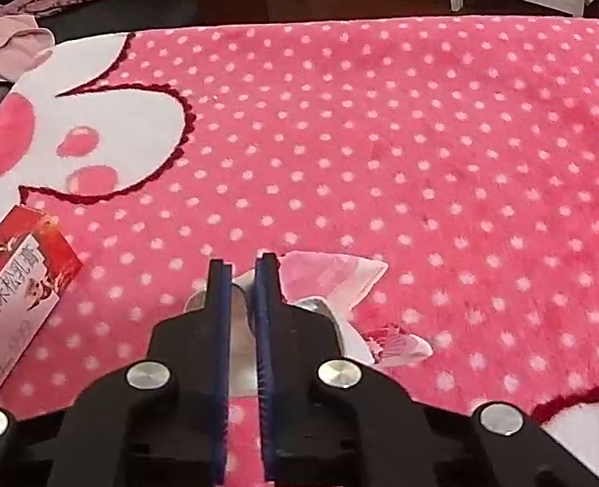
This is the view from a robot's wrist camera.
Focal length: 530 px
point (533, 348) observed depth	205 millimeters
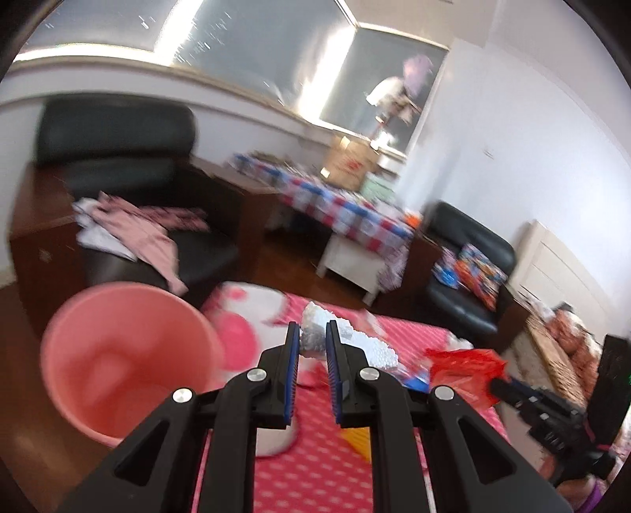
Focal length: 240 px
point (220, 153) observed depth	1435 millimeters
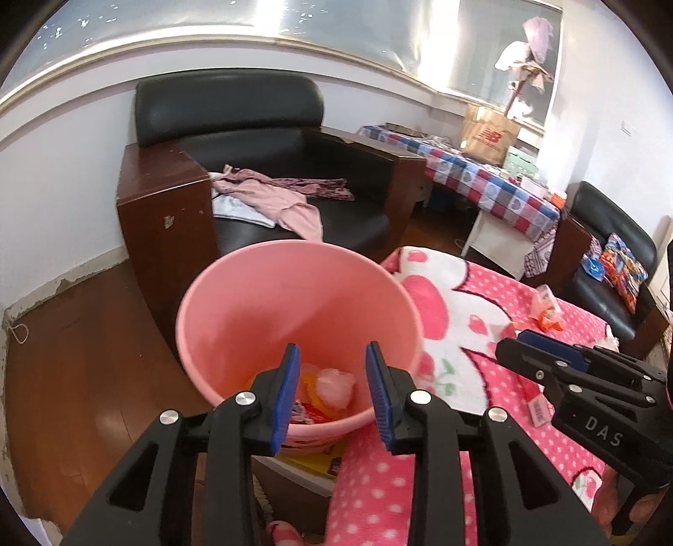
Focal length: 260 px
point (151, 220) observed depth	352 millimeters
